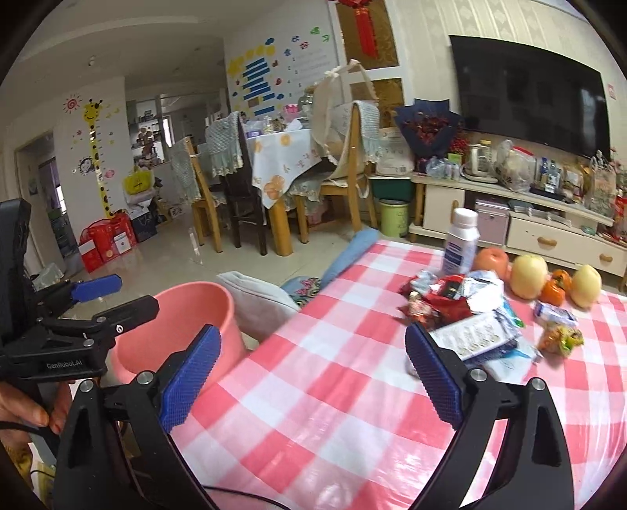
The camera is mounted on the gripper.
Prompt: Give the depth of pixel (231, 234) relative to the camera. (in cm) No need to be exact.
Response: Approximately 206 centimetres.

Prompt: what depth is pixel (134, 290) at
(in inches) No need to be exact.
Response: Somewhere near 56 inches.

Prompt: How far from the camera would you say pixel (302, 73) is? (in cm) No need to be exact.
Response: It's about 166 centimetres away.

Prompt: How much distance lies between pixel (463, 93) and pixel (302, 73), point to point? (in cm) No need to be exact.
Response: roughly 135 centimetres

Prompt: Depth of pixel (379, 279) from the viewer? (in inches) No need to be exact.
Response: The depth is 17 inches.

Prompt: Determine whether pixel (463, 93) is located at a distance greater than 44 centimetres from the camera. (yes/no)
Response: yes

